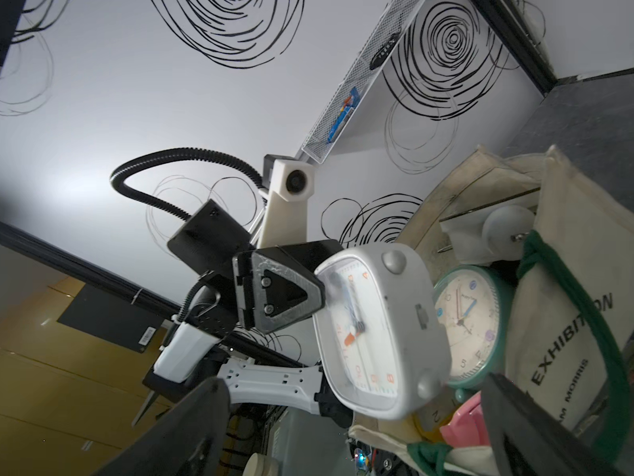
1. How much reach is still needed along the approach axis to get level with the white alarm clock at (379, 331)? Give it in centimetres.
4.4 cm
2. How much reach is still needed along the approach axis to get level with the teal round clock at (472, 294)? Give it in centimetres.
17.6 cm
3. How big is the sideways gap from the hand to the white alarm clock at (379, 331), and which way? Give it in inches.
right by 0.5 in
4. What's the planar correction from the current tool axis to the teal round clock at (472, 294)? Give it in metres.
right by 0.129 m, then down by 0.098 m
